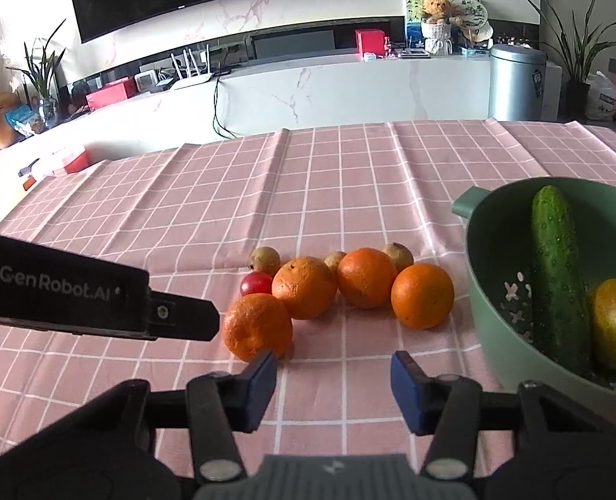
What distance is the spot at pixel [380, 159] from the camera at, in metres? 0.479 metres.
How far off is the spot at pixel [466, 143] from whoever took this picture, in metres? 0.495 metres.
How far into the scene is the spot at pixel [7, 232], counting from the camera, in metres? 0.515 metres.
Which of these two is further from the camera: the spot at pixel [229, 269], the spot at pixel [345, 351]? The spot at pixel [229, 269].
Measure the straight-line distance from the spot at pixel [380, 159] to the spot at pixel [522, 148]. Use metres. 0.206 metres.
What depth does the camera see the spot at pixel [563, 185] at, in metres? 0.242 metres.
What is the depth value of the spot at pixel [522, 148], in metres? 0.463 metres.
